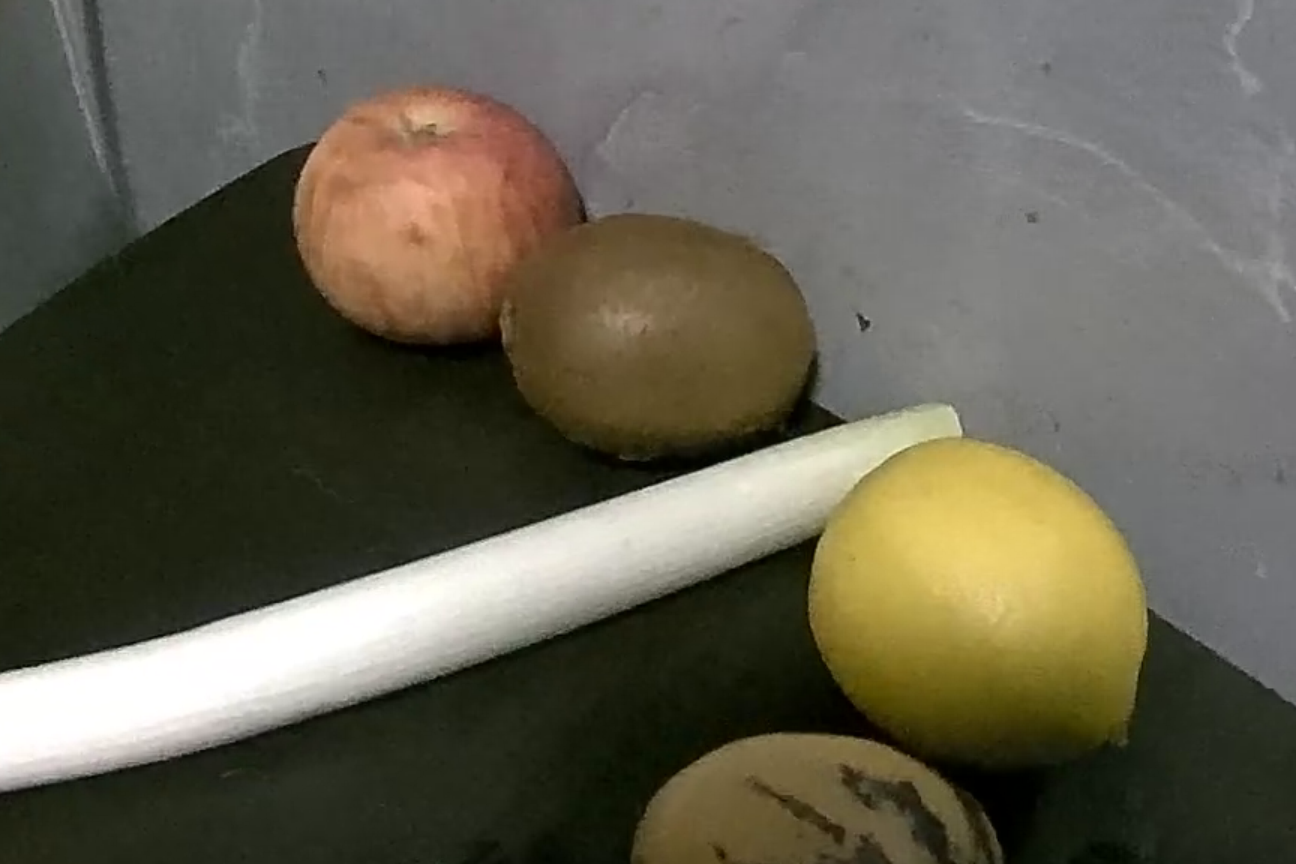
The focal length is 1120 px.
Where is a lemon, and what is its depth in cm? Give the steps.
Position in the image: (978, 600)
Edges: (812, 569), (1146, 641)
Size in pixels = √((1146 - 812)² + (641 - 569)²) = 342 px
Physical size ≈ 5.6 cm
Depth = focal length × physical size / size in pixels = 1120 × 5.6 / 342 = 18.3 cm
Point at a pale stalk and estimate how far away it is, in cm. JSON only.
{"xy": [363, 615], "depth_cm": 18.2}
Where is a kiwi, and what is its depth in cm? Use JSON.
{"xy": [659, 338], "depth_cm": 20.6}
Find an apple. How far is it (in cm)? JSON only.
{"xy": [434, 213], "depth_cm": 21.8}
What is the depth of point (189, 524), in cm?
21.7
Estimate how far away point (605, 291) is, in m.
0.206
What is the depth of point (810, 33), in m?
0.190
